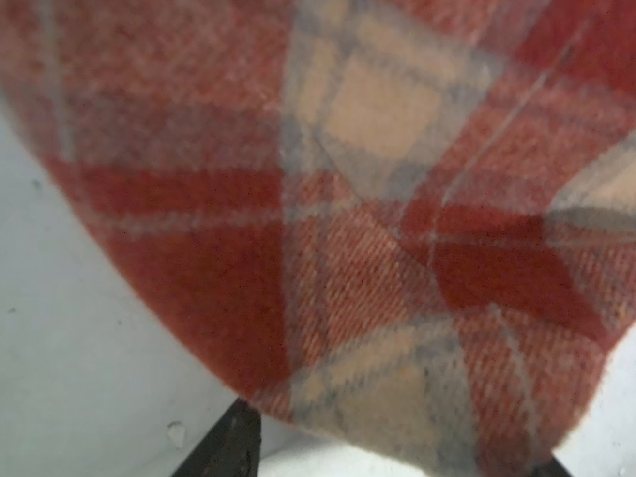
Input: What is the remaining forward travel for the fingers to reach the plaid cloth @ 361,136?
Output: Around 0.8 in.
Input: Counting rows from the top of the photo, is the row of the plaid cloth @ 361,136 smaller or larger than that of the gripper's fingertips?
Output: Smaller.
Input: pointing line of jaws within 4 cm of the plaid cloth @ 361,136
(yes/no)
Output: No.
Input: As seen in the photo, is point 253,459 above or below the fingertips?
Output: Below.
